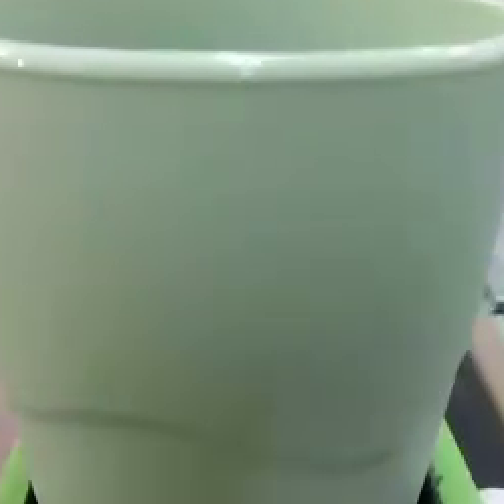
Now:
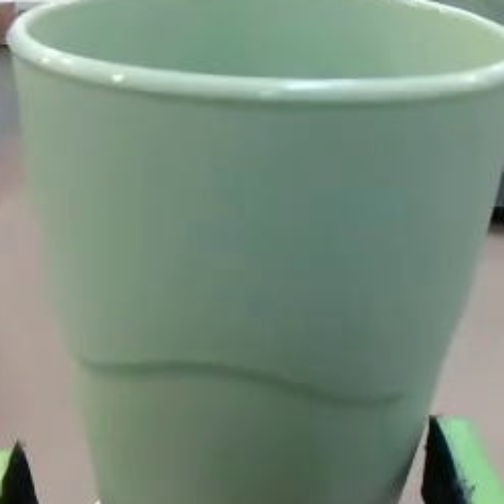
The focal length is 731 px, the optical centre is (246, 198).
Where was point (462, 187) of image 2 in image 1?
on the gripper
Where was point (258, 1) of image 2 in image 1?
moved
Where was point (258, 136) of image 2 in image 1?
moved
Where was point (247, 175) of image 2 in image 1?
moved
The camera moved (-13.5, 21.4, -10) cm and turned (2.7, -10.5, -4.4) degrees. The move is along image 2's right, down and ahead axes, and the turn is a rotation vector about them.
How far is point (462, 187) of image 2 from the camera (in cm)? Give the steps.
Match in image 1: it moves with the camera, so can't triangulate
Estimated depth ~ 8.8 cm
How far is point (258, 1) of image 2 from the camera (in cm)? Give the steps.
Match in image 1: it moved, so can't triangulate
Estimated depth ~ 12.4 cm
